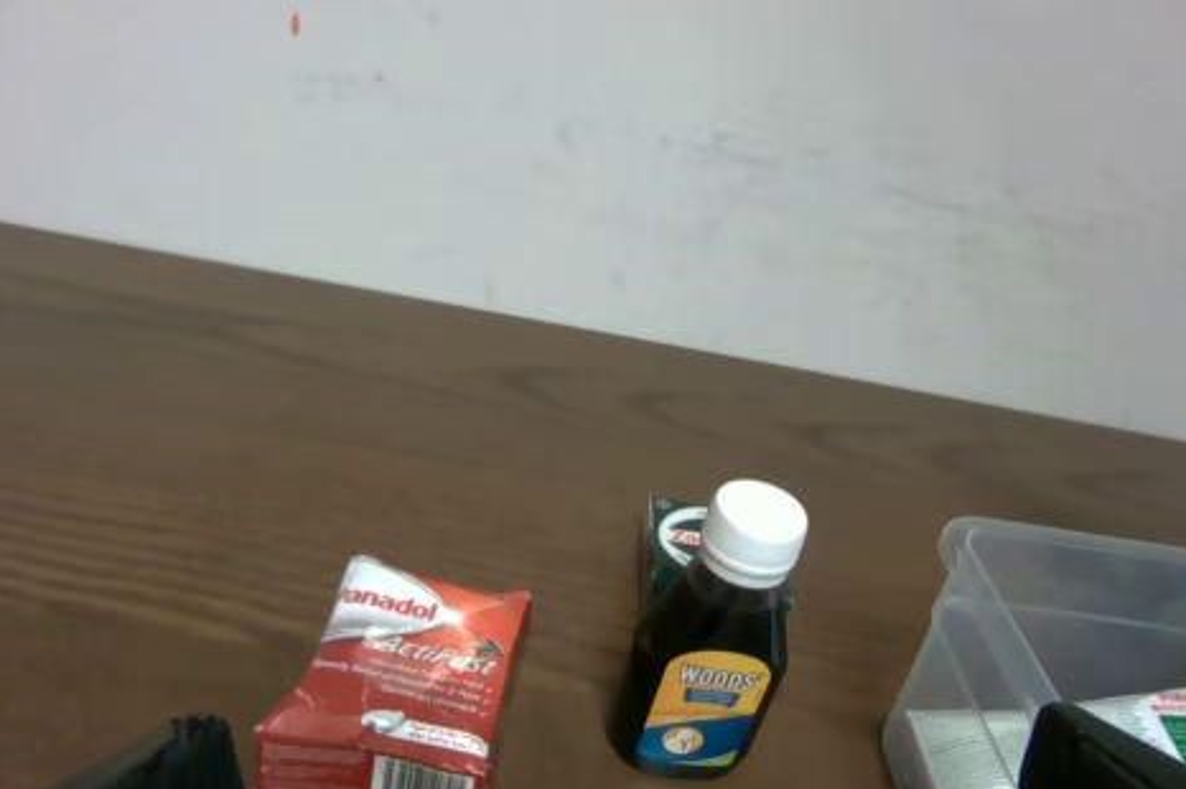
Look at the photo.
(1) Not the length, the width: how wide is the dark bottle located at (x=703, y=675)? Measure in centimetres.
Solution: Roughly 5cm.
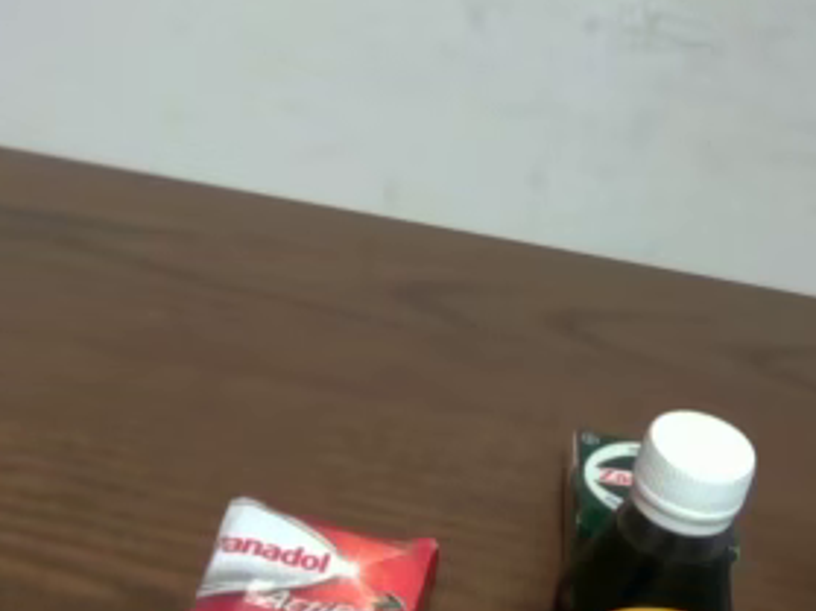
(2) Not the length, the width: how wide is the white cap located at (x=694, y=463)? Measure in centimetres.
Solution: Roughly 3cm.
